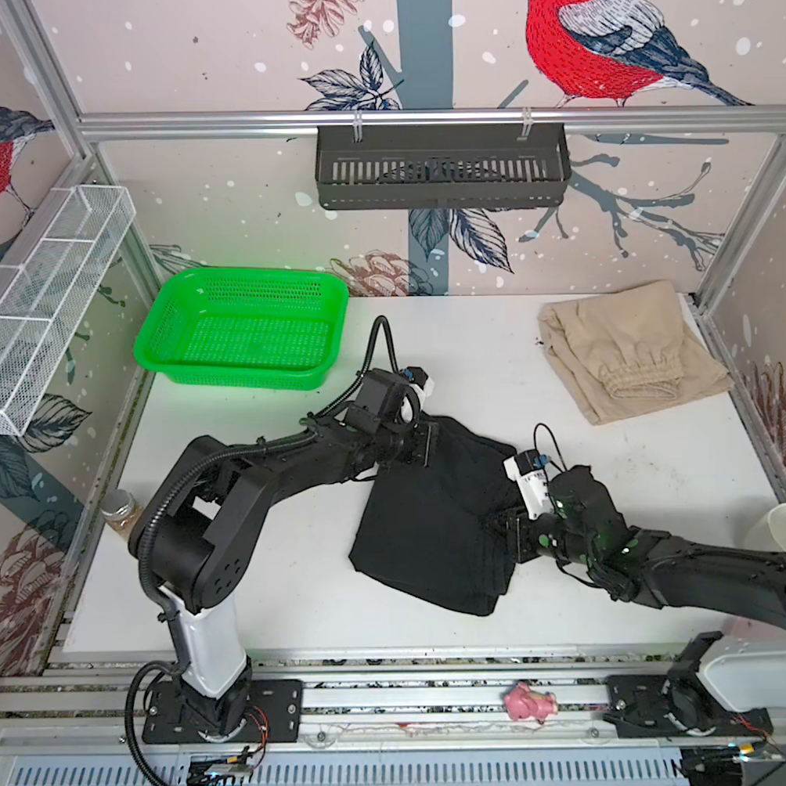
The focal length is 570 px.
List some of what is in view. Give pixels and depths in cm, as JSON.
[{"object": "beige drawstring shorts", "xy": [621, 351], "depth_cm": 107.7}, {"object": "black shorts", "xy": [438, 532], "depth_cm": 87.9}, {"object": "black hanging slotted basket", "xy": [390, 166], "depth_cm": 107.4}, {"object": "aluminium base rail", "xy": [62, 721], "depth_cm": 74.9}, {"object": "horizontal aluminium rail", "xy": [636, 120], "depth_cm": 92.2}, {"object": "pink toy figure", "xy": [523, 702], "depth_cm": 72.3}]
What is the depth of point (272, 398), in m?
1.081
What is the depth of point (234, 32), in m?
0.864
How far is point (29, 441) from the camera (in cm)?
85.5
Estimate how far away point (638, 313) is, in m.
1.143
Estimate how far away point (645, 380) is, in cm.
105.1
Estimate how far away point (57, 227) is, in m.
0.852
